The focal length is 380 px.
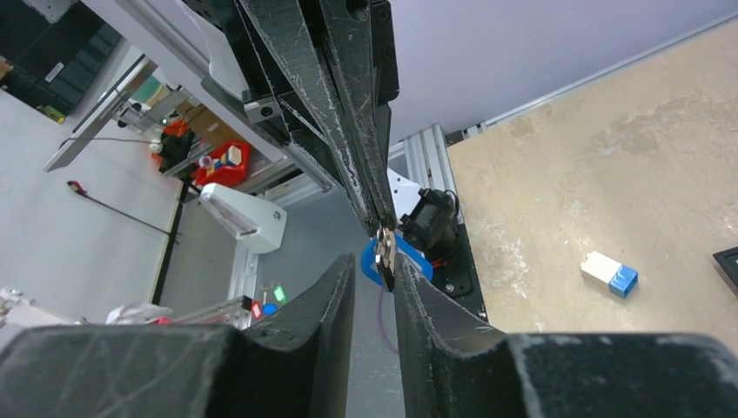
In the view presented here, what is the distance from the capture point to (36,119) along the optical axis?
2.278 meters

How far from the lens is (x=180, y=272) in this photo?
257.7 cm

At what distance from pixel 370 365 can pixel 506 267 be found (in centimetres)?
27.7

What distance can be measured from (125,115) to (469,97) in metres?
0.902

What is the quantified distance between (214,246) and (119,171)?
2.987ft

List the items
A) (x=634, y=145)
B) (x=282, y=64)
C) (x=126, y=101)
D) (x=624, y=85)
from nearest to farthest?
(x=282, y=64)
(x=634, y=145)
(x=624, y=85)
(x=126, y=101)

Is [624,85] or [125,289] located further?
[125,289]

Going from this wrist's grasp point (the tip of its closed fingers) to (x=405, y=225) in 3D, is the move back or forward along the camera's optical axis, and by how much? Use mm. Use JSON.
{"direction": "forward", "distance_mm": 408}

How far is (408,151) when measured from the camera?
0.844 metres

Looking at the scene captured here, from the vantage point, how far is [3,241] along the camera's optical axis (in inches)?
75.01

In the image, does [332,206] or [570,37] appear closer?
[570,37]

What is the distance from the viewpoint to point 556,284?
1.805 ft

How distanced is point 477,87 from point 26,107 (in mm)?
2784

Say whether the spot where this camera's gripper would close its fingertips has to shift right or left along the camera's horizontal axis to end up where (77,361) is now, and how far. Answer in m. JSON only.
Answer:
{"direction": "left", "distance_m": 0.023}

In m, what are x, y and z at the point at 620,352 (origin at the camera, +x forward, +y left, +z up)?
(0.032, -0.021, -0.012)

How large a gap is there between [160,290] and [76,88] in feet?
4.832

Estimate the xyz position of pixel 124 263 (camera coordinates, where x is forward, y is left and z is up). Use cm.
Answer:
(241.5, 162.1, -31.7)

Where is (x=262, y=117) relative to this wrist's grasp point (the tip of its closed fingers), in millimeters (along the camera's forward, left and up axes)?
(45, 56, 76)

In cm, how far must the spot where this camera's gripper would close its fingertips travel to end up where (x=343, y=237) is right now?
66.3

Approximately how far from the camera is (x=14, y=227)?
1967mm

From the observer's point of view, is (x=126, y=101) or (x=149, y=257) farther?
(x=149, y=257)

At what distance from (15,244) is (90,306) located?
48.4 centimetres

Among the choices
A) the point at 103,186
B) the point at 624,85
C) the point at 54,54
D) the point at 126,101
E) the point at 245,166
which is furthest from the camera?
the point at 103,186

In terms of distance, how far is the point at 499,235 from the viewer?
636mm

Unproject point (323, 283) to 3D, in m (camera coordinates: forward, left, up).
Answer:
(0.108, 0.015, -0.020)

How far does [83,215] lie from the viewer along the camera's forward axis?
2.299 metres

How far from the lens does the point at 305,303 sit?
0.092 m
